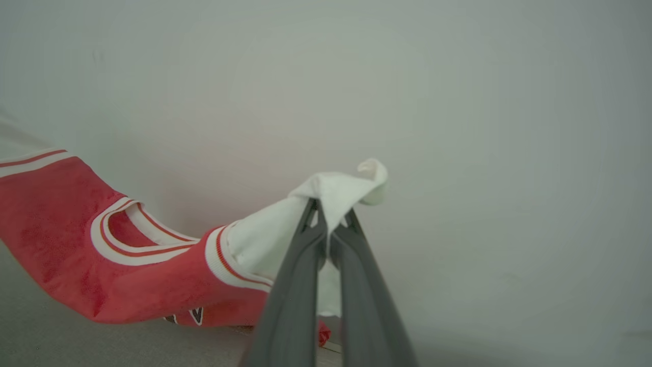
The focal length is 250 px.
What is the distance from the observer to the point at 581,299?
31.8cm

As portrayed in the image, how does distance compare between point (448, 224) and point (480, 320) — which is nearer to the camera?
point (448, 224)

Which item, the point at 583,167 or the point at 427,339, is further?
the point at 427,339

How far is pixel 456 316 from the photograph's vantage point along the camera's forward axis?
0.386 meters

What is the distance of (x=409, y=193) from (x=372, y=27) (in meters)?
0.174

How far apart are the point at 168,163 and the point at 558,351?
2.239 ft

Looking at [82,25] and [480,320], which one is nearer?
[82,25]

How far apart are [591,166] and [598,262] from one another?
5.75 inches

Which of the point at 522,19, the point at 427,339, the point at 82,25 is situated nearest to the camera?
the point at 522,19

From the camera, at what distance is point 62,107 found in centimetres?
32.2

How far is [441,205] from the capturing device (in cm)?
28.5

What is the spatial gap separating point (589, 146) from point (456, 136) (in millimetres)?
122

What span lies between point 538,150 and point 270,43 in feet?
0.909

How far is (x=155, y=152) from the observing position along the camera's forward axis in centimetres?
32.9

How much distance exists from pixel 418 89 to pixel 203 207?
12.71 inches

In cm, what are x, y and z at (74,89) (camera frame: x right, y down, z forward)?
(-32.0, -11.6, 30.3)

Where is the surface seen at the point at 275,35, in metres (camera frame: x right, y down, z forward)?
(-0.045, -0.134, 0.228)

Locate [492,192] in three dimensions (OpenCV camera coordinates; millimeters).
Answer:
(183, 13, 265)

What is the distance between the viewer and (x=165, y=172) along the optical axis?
1.127 feet

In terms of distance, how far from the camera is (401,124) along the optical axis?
0.247 metres

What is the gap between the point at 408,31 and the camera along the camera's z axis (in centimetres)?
20.6

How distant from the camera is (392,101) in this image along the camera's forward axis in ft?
0.779

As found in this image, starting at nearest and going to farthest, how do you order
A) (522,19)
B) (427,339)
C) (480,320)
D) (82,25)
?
1. (522,19)
2. (82,25)
3. (480,320)
4. (427,339)
